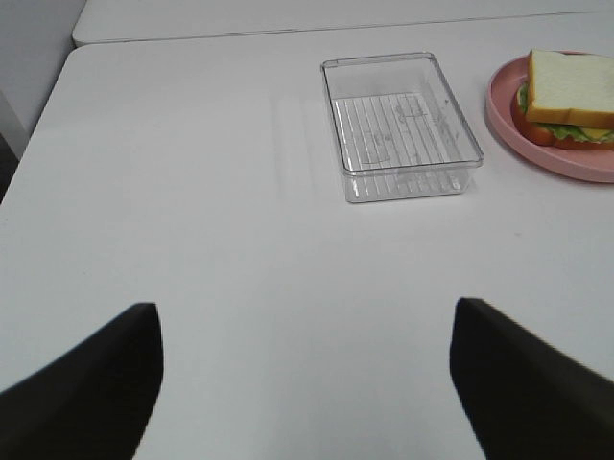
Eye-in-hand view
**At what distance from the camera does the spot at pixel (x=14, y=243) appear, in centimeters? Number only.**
44.9

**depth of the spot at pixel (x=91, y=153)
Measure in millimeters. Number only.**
530

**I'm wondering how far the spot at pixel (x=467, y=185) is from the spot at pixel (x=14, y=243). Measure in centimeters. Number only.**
44.4

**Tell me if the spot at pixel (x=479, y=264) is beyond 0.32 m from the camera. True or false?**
true

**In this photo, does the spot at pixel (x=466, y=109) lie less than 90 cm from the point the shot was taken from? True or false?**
true

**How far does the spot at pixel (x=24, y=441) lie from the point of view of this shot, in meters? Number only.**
0.064

